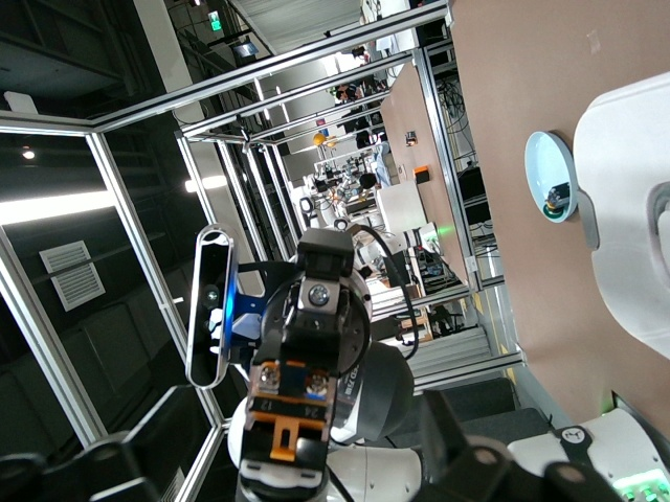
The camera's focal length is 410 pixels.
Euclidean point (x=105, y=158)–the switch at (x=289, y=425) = 1.400 metres
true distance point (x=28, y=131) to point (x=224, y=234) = 1.075 metres
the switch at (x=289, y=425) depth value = 0.135 metres
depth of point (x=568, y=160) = 0.703 metres
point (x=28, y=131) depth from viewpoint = 1.030 metres
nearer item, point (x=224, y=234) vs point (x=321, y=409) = Point (x=321, y=409)
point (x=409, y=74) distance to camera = 2.041 metres
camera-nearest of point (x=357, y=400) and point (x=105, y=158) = Point (x=357, y=400)
